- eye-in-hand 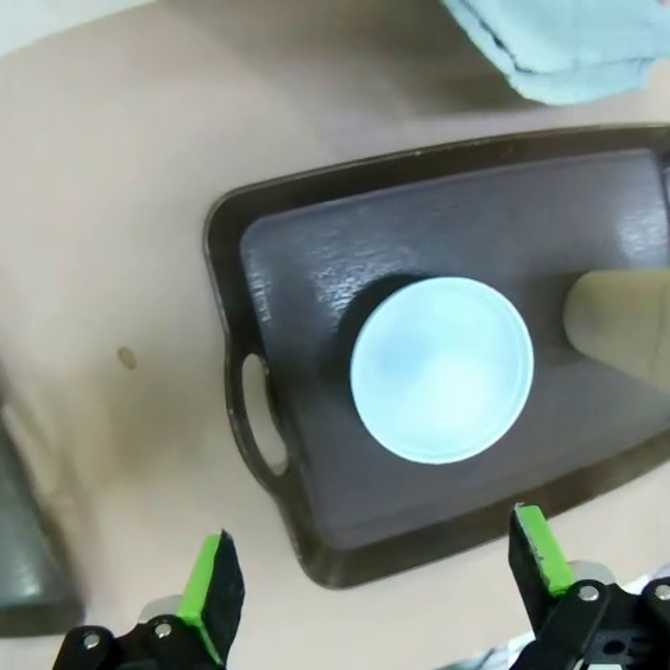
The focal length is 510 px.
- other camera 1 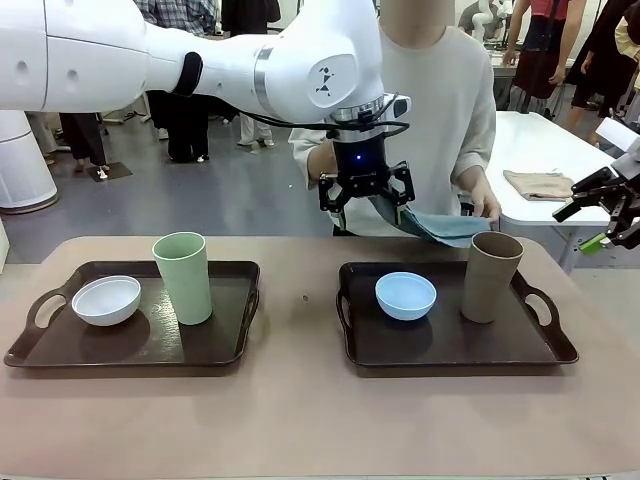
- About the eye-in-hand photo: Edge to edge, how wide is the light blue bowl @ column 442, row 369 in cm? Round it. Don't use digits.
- Thirteen centimetres.
